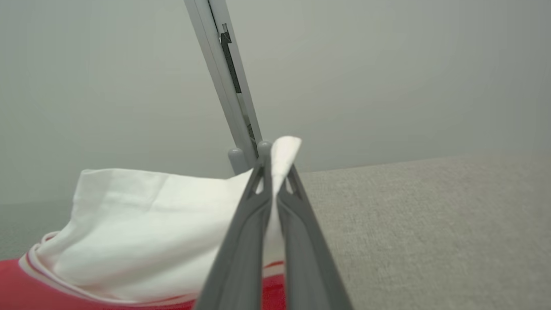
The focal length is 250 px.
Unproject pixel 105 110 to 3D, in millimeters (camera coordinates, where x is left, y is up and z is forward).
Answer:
(386, 101, 555)

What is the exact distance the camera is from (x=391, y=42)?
0.43 m

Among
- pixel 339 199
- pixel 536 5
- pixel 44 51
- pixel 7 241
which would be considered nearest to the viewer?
pixel 339 199

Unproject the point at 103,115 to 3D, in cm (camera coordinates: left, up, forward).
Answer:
(39.7, 9.1, 56.4)

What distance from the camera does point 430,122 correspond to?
50.8 cm

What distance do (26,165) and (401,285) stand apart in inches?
37.55

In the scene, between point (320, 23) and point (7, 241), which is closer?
point (7, 241)

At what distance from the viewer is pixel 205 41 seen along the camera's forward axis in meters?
0.46

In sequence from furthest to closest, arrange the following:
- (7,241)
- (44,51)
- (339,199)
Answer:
(44,51) → (7,241) → (339,199)

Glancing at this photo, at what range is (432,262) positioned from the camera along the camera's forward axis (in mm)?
172

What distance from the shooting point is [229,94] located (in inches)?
20.41

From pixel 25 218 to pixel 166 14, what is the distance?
1.273 ft

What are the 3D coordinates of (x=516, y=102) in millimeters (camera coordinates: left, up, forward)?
(-470, 102, 460)

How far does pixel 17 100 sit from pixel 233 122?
1.728 ft

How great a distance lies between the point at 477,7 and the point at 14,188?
1.26 metres

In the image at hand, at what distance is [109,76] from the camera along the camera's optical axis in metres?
0.51

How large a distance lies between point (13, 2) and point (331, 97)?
64.8 centimetres

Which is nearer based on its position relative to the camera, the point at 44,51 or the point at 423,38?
the point at 423,38

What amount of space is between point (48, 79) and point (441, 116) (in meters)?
0.84

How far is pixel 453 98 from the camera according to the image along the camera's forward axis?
1.552 ft

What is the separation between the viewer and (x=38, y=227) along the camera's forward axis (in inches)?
11.95

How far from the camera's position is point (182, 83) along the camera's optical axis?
0.51 m
